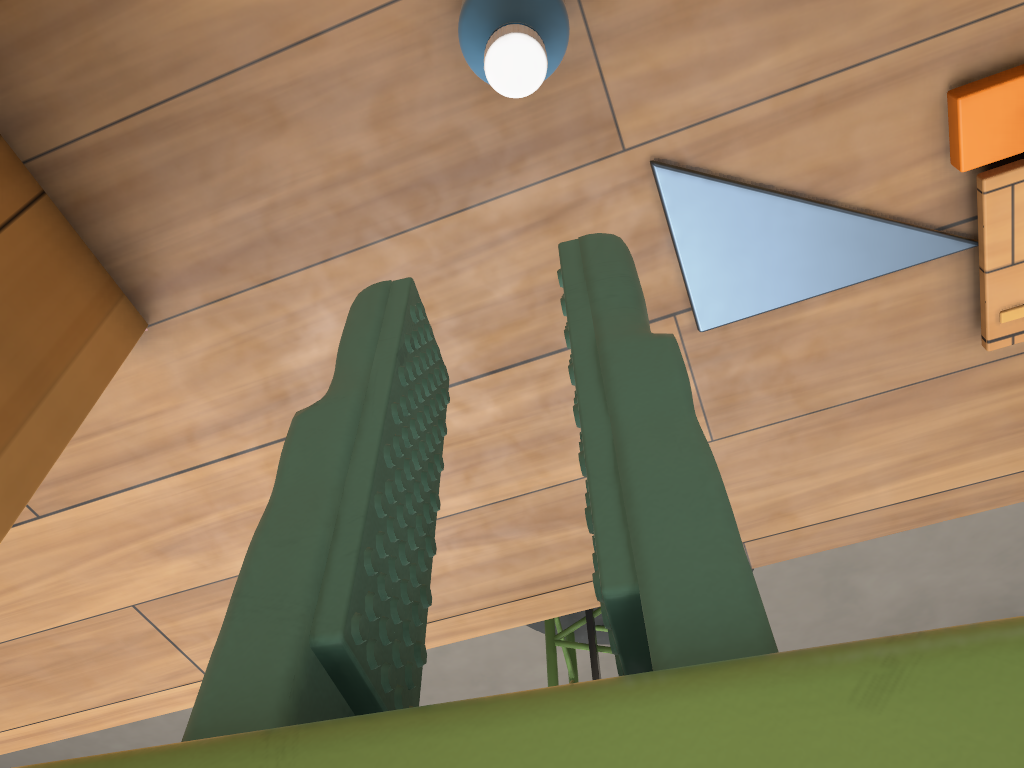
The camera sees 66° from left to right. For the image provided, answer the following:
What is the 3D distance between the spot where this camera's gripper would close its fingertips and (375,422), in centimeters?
5.5

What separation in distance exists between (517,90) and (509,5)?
4.9 cm

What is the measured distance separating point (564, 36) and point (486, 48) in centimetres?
6.0

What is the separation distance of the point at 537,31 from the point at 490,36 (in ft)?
0.086

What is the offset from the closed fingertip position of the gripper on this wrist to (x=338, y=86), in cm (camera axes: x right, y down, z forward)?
(-10.2, -15.8, 32.6)

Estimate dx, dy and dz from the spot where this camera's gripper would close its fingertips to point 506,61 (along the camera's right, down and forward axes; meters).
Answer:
(0.000, -0.119, 0.195)

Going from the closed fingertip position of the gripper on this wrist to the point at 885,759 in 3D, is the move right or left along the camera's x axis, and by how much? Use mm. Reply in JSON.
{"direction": "right", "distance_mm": 21}

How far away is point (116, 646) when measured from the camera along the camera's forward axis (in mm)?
794

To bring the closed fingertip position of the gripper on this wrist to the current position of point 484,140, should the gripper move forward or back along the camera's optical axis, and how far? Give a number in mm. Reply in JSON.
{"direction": "forward", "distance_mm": 347}

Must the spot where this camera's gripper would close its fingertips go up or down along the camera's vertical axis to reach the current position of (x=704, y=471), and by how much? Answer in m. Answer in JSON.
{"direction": "down", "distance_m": 0.029}

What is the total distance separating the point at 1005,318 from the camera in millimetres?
544

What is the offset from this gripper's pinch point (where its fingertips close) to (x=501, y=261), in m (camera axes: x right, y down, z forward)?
(-0.005, -0.064, 0.397)

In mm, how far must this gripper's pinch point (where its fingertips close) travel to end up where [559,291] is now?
415

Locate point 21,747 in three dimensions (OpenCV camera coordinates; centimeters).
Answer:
(-56.6, 41.9, 90.4)

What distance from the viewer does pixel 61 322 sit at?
0.486 meters

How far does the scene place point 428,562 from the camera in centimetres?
10.2

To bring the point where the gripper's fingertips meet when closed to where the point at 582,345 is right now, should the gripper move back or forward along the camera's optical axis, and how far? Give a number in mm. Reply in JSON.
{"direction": "back", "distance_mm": 45}

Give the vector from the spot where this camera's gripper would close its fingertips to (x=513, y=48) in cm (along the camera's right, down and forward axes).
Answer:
(0.3, -12.4, 19.2)

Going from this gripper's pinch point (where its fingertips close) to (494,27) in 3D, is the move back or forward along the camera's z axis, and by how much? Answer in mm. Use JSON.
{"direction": "forward", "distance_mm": 218}

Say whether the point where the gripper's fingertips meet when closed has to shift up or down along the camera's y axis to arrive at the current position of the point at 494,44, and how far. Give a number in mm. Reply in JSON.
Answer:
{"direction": "up", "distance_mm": 125}
